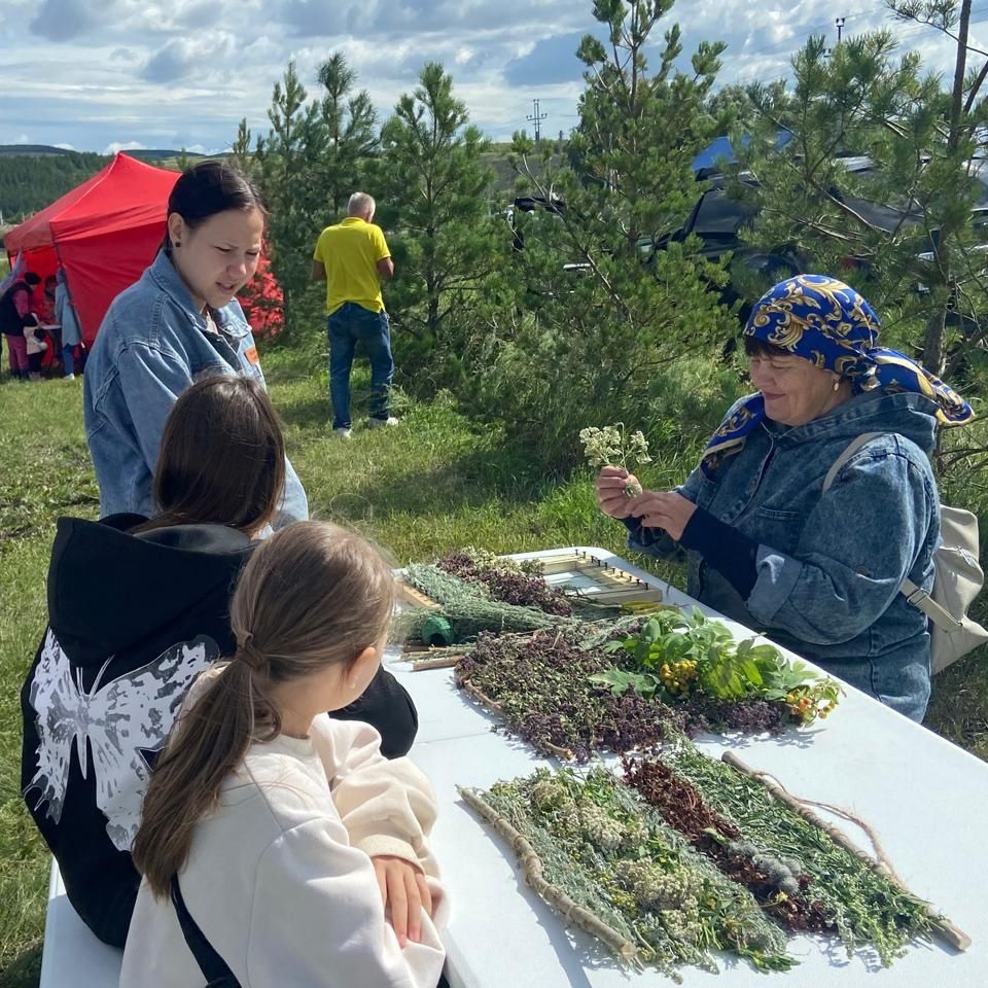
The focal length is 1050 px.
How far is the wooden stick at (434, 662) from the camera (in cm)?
239.6
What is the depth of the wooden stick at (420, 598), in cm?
269.9
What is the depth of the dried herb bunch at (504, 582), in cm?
275.8
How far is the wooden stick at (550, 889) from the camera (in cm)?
150.8
